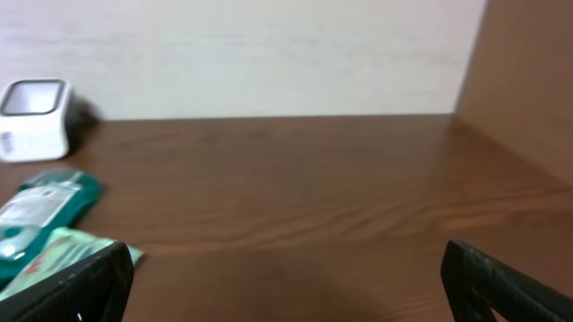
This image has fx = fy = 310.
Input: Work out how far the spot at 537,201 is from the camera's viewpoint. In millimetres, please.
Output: 435 millimetres
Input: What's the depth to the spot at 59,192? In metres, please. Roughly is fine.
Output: 0.32 metres
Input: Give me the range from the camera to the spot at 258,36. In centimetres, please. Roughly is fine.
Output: 53 centimetres
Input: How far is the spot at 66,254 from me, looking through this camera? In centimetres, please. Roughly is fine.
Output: 26 centimetres
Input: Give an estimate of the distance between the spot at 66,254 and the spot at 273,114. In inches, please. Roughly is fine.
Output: 17 inches
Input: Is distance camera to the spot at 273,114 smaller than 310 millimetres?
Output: no
